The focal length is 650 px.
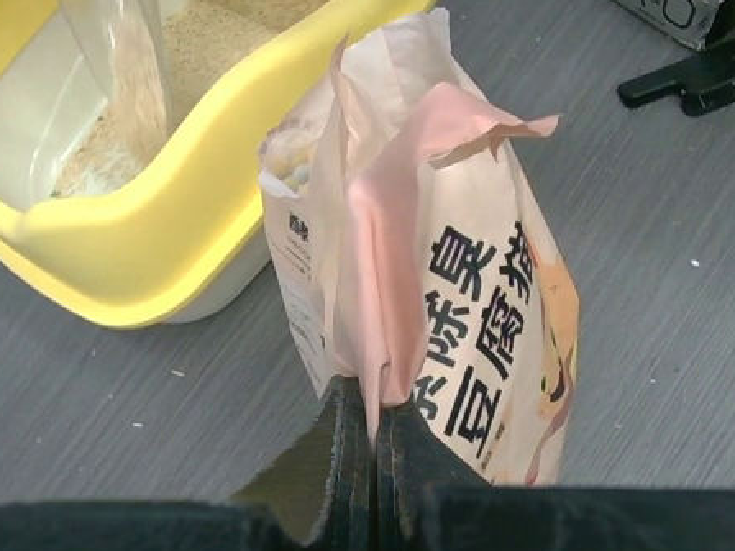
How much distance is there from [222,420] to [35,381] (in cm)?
16.5

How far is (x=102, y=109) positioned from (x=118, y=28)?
0.128 metres

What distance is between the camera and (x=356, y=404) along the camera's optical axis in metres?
0.123

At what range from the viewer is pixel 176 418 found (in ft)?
1.485

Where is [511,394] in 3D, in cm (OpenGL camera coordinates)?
(5.6, -4.7, -25.0)

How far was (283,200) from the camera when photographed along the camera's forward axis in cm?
21.3

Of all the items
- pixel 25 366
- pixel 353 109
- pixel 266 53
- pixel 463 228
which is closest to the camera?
pixel 353 109

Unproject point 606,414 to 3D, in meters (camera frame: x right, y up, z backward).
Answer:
(0.143, -0.083, -0.378)

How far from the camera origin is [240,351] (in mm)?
459

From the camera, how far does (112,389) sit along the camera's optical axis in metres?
0.475

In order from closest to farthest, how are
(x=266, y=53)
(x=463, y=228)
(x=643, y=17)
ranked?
1. (x=463, y=228)
2. (x=266, y=53)
3. (x=643, y=17)

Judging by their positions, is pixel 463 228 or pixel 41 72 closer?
pixel 463 228

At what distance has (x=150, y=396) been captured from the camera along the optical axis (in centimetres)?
46.5

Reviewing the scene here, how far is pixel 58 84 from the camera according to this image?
0.546 m

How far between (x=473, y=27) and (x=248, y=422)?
1.124 feet

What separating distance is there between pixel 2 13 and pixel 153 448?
1.084ft

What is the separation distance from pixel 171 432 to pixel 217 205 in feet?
0.563

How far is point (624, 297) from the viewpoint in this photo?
401mm

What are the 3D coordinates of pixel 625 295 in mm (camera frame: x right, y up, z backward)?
(163, -13, -401)

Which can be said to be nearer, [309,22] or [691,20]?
[309,22]

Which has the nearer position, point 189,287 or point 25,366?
point 189,287

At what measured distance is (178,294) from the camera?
38.9cm

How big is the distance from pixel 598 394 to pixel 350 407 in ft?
0.997
